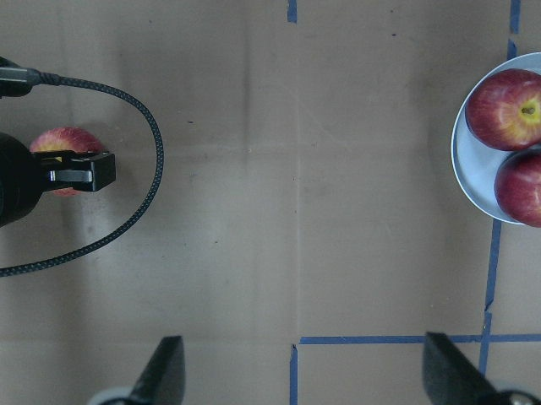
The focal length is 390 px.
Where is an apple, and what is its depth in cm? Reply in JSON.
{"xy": [504, 105], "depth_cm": 36.5}
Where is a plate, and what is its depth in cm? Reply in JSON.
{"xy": [476, 162], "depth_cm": 43.6}
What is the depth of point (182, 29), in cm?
41.8
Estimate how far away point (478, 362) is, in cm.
49.2
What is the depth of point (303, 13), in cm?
41.4
